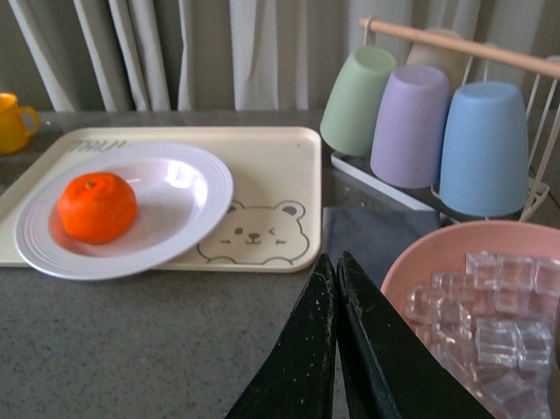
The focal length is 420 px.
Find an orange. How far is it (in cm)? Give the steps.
Location: (97, 202)
Opposite edges: (84, 174), (110, 239)
Span in pixels = √((110 − 84)² + (239 − 174)²) = 70 px
True span ≈ 7.1 cm
Depth = focal length × true span / span in pixels = 420 × 7.1 / 70 = 42.6 cm
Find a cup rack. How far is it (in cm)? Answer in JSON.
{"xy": [553, 68], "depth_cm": 35.9}
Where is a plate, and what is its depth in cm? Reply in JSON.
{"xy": [182, 186], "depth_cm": 49.7}
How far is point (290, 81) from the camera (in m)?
0.66
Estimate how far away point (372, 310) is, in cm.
7.8
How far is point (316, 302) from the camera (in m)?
0.08
